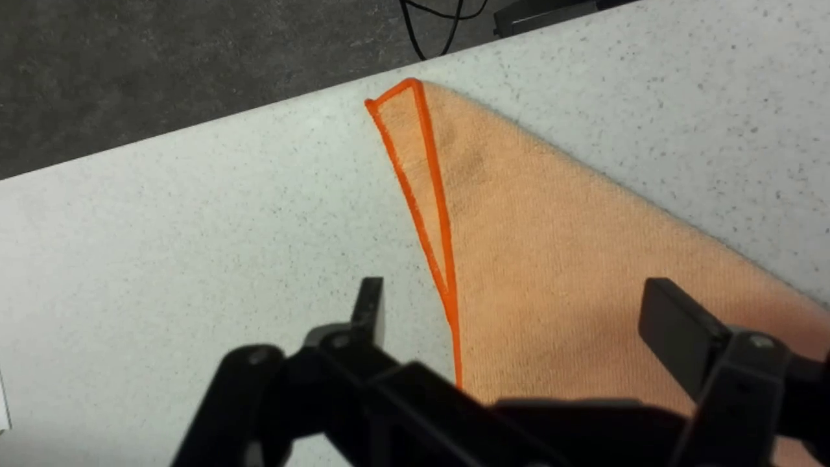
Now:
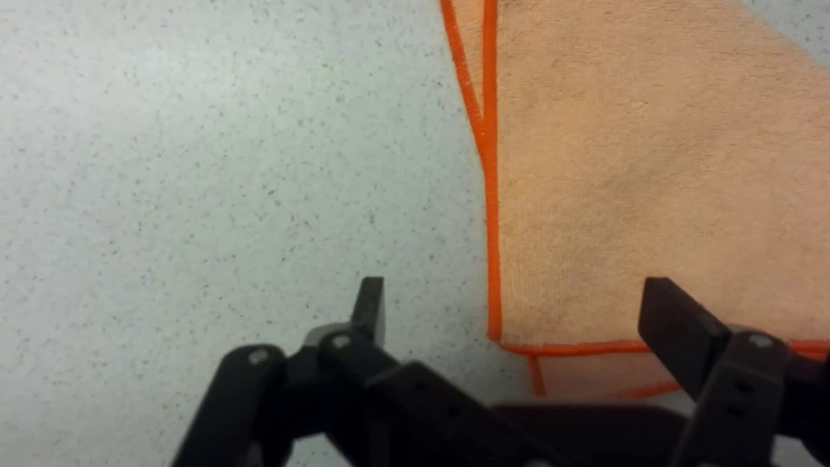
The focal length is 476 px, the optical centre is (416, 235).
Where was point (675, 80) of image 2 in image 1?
[602, 267]
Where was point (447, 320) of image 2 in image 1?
hidden
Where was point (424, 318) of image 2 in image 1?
hidden
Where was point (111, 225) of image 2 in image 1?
hidden
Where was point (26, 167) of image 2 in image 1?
[192, 314]
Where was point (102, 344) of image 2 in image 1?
hidden
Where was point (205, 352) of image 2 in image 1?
hidden
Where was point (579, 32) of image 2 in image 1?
[518, 228]
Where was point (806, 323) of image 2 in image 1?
out of view
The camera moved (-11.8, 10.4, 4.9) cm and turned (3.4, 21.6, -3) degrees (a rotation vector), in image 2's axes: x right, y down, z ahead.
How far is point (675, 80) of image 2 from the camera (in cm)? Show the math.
Match in image 1: (602, 267)
Lens distortion: small
Without the rotation = (602, 267) rotated by (-3.4, -21.6, 3) degrees = (412, 297)
Disparity in x = 412 - 675 = -263 px
Pixels from centre = 412 - 416 = -4 px
Depth = (focal length * move right - pixels from centre * move ahead) / disparity = (476 * (-11.8) - (-4) * 4.9) / (-263) = (-5616.8 - (-19.6)) / (-263) = -5597.2 / (-263) = 21.3 cm
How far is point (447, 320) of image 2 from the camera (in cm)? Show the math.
Match in image 1: hidden, so can't triangulate
Depth by eye ≈ 22.6 cm
